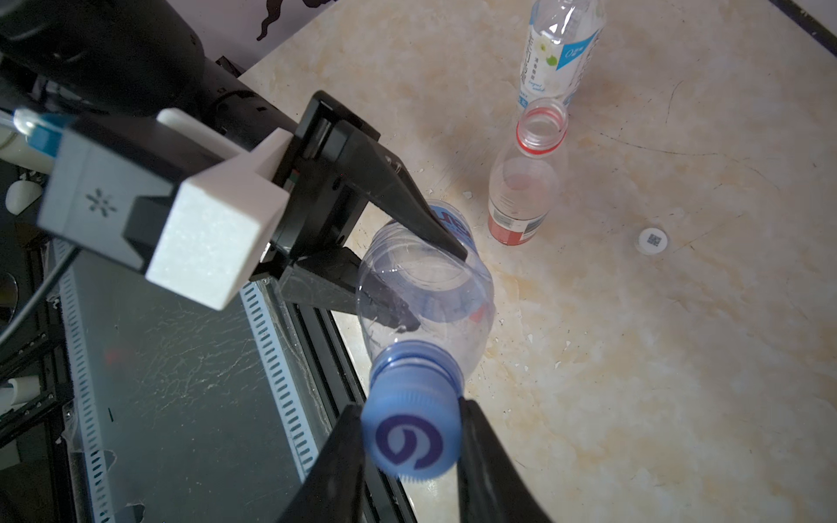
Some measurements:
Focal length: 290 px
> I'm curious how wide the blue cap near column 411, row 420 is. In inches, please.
1.1 in
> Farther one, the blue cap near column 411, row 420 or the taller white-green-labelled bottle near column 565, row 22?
The taller white-green-labelled bottle
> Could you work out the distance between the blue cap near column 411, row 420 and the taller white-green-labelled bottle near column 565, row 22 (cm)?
30.7 cm
